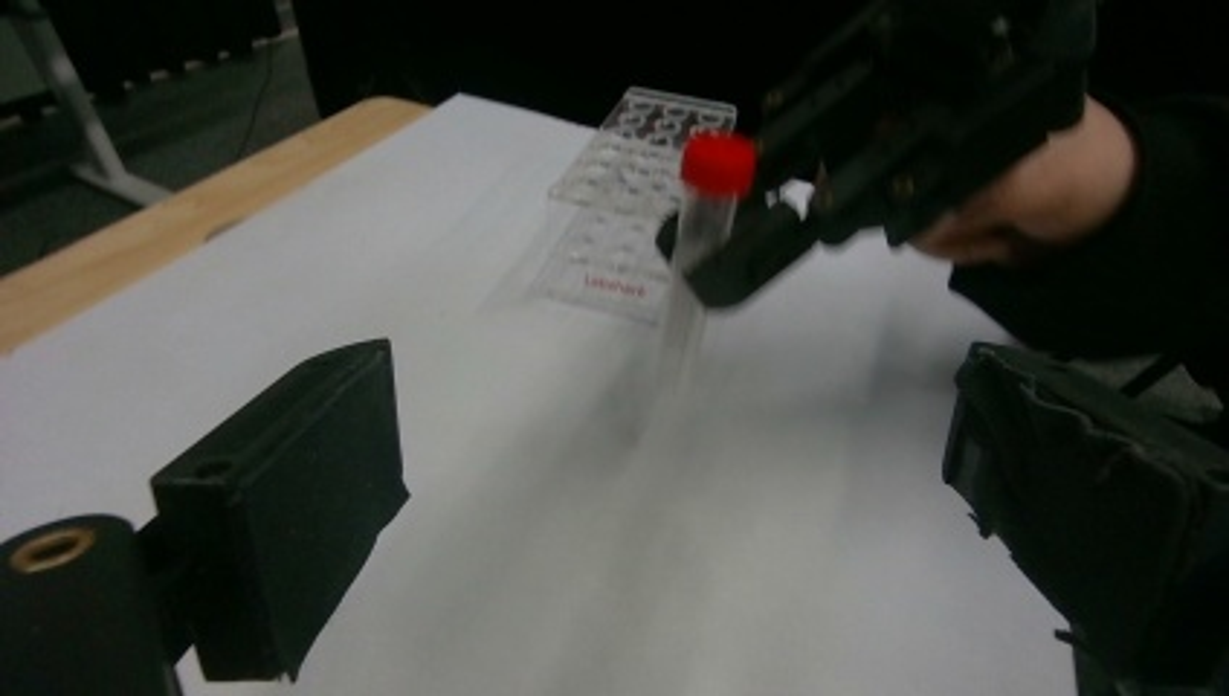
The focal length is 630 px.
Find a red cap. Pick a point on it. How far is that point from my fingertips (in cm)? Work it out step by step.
Where the fingertips would meet: at (668, 390), depth ≈ 11.4 cm
Red cap: at (720, 152), depth ≈ 18.0 cm
Ahead = object depth - fingertip depth = 18.0 - 11.4 = 6.6 cm
Right of the fingertips ≈ 2.1 cm
Down from the fingertips ≈ -6.4 cm
Straight-line distance = √(ahead² + right² + down²) = √(6.6² + 2.1² + (-6.4)²) = 9.4 cm
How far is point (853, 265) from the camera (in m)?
0.431
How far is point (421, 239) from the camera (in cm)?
41.7
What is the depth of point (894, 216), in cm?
18.4
